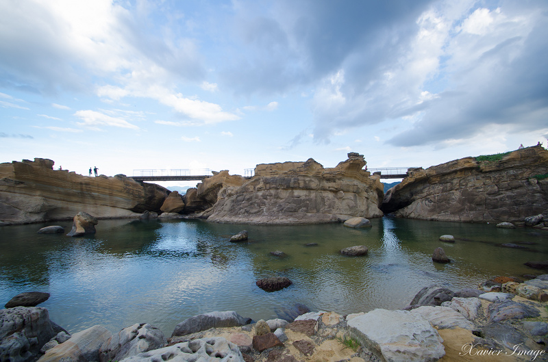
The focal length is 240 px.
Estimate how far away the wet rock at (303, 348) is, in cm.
397.1
